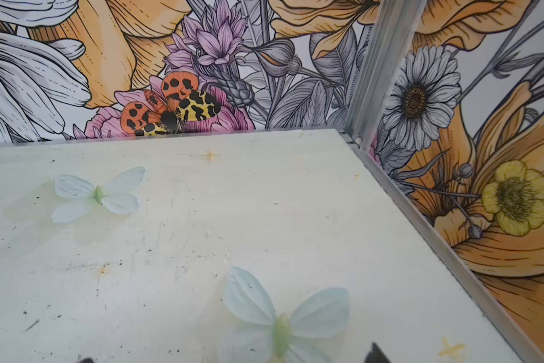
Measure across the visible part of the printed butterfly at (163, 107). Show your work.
Real size ≈ 13.5 cm
Opposite edges: (121, 126), (202, 90)
Size in the image = sqrt((202 - 121)^2 + (126 - 90)^2) = 89 px
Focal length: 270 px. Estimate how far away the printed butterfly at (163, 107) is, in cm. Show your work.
Distance = focal length * real size / size in the image = 270 * 13.5 / 89 = 41.0 cm
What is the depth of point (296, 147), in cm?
38.2
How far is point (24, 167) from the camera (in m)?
0.34
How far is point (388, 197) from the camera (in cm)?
31.2
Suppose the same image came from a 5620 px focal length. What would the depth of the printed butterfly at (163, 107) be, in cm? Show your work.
Distance = focal length * real size / size in the image = 5620 * 13.5 / 89 = 852.5 cm
